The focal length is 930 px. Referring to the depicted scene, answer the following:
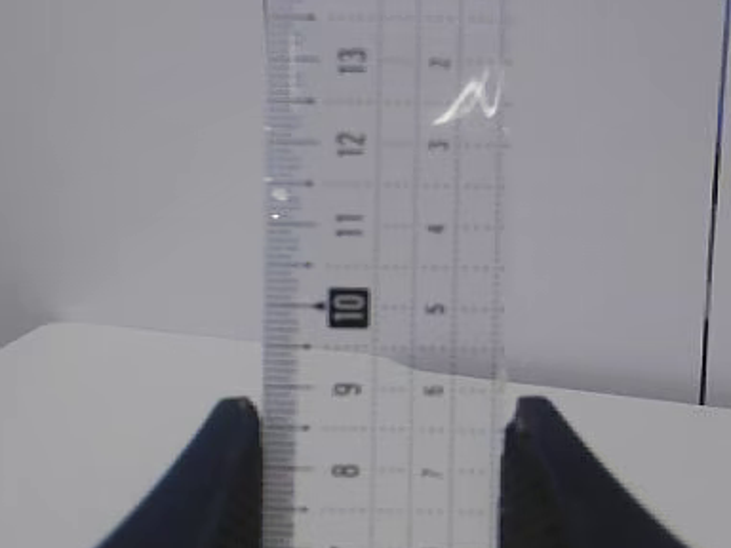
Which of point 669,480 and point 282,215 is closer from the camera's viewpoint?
point 282,215

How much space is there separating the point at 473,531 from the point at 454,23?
64 mm

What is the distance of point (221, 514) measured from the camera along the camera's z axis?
0.090 metres

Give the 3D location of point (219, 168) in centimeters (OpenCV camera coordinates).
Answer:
(-14.7, -10.7, 94.2)

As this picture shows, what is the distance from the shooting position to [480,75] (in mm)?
113

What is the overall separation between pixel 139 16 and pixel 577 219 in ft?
1.528

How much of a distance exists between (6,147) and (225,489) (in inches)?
40.06

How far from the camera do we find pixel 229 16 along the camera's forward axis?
2.888ft

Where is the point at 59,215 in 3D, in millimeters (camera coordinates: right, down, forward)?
(-334, -64, 1032)

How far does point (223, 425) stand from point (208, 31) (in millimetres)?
834

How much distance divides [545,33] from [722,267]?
0.254 meters

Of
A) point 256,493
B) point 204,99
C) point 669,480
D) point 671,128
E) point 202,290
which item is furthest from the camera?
point 202,290

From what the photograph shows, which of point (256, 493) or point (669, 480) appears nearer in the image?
point (256, 493)

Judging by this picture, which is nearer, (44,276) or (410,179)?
(410,179)

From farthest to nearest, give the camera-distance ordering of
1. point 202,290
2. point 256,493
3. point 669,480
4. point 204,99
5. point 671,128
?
1. point 202,290
2. point 204,99
3. point 671,128
4. point 669,480
5. point 256,493

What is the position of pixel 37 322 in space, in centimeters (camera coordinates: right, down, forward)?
(-38.0, 5.5, 110.0)

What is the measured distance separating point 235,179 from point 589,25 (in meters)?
0.378

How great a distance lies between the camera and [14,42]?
974 mm

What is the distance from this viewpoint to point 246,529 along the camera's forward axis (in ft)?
0.321

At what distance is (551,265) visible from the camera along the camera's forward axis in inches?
33.84

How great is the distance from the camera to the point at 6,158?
1.031 metres

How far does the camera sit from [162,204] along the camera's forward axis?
98.1cm

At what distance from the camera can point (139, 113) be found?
0.951 metres
